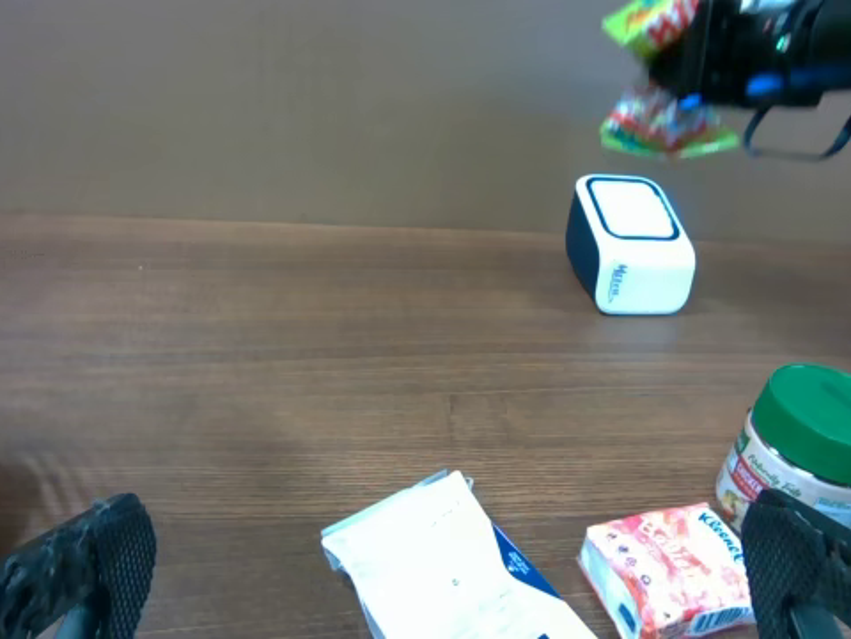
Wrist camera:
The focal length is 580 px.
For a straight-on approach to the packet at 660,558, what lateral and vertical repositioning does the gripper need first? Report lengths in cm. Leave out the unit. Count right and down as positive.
+9.6, +13.9

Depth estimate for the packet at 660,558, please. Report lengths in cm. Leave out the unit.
26.1

